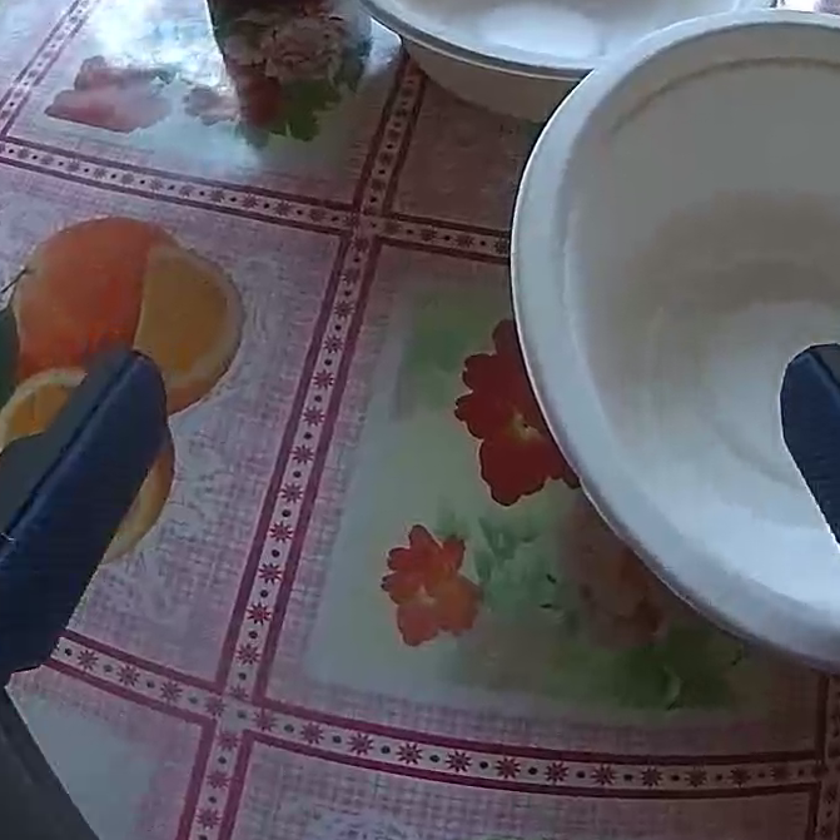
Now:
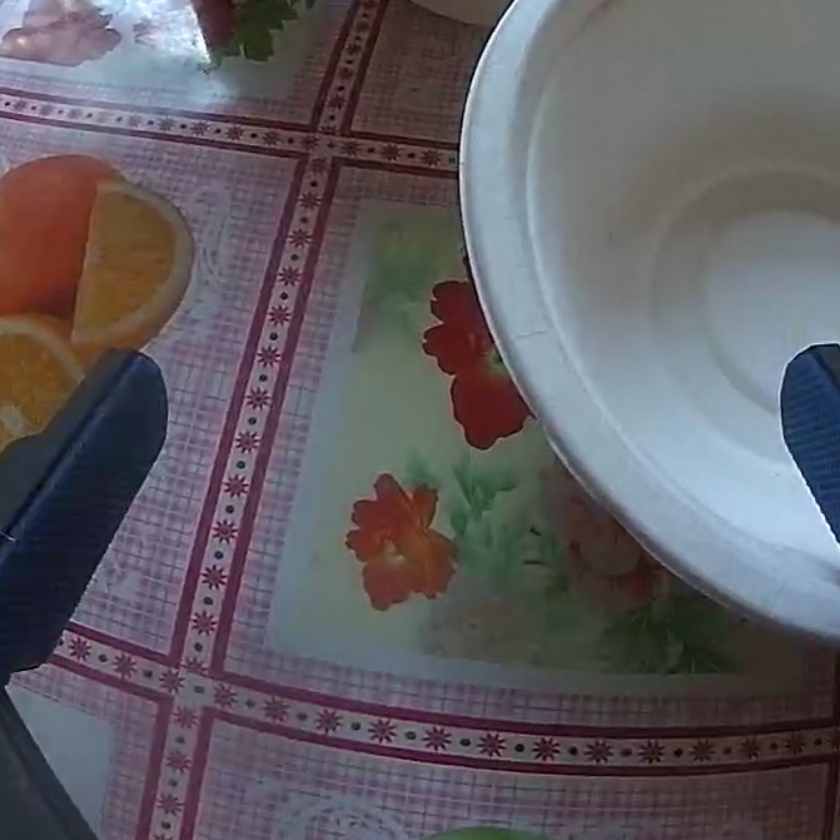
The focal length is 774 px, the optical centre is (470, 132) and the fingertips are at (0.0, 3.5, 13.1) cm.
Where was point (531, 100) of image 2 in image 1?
[572, 189]
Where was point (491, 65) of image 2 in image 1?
[540, 158]
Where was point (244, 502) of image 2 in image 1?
[289, 547]
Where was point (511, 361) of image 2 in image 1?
[549, 410]
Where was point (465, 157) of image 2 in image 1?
[516, 235]
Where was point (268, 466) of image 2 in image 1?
[311, 515]
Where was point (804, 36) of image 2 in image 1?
[808, 140]
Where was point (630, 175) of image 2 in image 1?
[647, 265]
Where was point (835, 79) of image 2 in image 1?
[836, 179]
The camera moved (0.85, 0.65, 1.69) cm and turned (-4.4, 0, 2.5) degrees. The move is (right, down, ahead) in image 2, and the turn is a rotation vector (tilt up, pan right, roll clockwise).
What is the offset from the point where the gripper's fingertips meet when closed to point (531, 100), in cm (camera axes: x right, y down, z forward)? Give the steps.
In image 1: (572, 189)
Lens distortion: small
Without the rotation = (572, 189) rotated by (4.4, 0, -2.5) degrees = (573, 125)
Disparity in x = 573 - 531 = 42 px
Pixels from centre = 573 - 470 = 103 px
Depth = (focal length × move right - pixels from centre × move ahead) / disparity = (774 × 0.85 - 103 × 1.69) / 42 = (657.9 - 174.07) / 42 = 483.83 / 42 = 11.5 cm
Right of the camera = (x - centre x) × depth / focal length = (531 - 470) × 11.5 / 774 = 0.9 cm
Down from the camera = (y - centre y) × depth / focal length = (100 - 132) × 11.5 / 774 = -0.5 cm
From the fingertips = (right, down, depth) - fingertips = (0.9, -0.5, 11.5) - (0.0, 3.5, 13.1) = (0.9, -4.0, -1.6) cm
Between the fingers? no
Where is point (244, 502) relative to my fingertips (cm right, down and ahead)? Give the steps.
In image 1: (289, 547)
Lens distortion: large, but it has little effect on this depth
Without the rotation = (289, 547) rotated by (4.4, 0, -2.5) degrees = (312, 480)
Disparity in x = 312 - 244 = 68 px
Pixels from centre = 312 - 470 = -158 px
Depth = (focal length × move right - pixels from centre × move ahead) / disparity = (774 × 0.85 - (-158) × 1.69) / 68 = (657.9 - (-267.02)) / 68 = 924.92 / 68 = 13.6 cm
Right of the camera ≈ -4.5 cm
Down from the camera ≈ 7.3 cm
From the fingertips = (right, down, depth) - fingertips = (-4.5, 7.3, 13.6) - (0.0, 3.5, 13.1) = (-4.5, 3.8, 0.5) cm
Between the fingers? no
